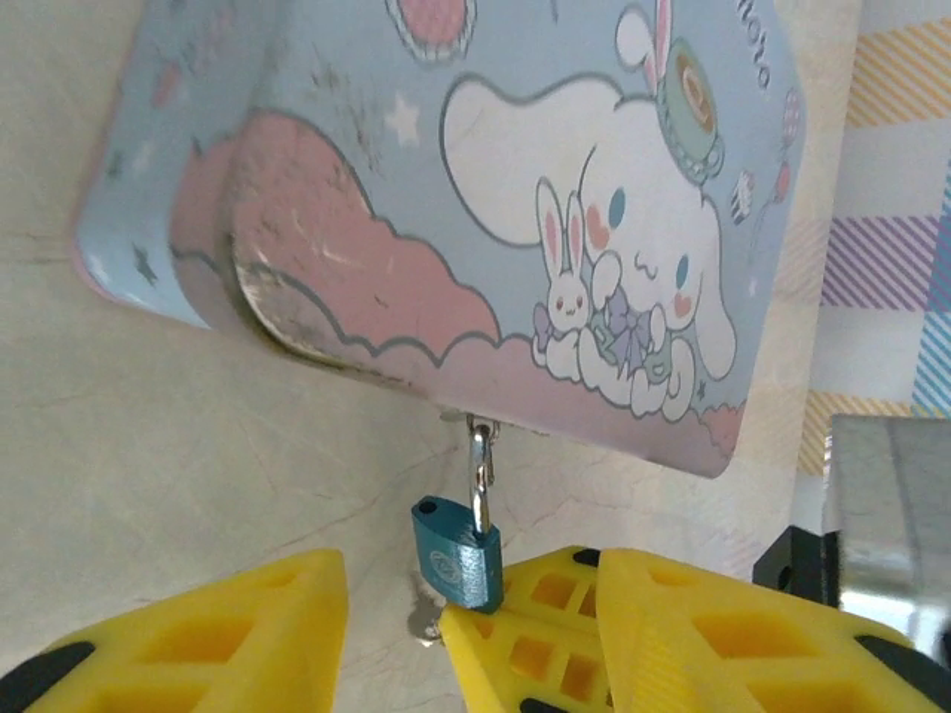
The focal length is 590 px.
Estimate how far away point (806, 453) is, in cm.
60.6
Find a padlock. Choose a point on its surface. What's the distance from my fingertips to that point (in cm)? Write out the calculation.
Where the fingertips would meet: at (471, 579), depth ≈ 9.3 cm
Padlock: at (456, 535), depth ≈ 14.1 cm
Forward = object depth - fingertip depth = 14.1 - 9.3 = 4.8 cm
Right of the fingertips ≈ -0.3 cm
Down from the fingertips ≈ 0.8 cm
Distance = √(forward² + right² + down²) = √(4.8² + (-0.3)² + 0.8²) = 4.9 cm
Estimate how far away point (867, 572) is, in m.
0.09
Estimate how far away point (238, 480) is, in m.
0.14
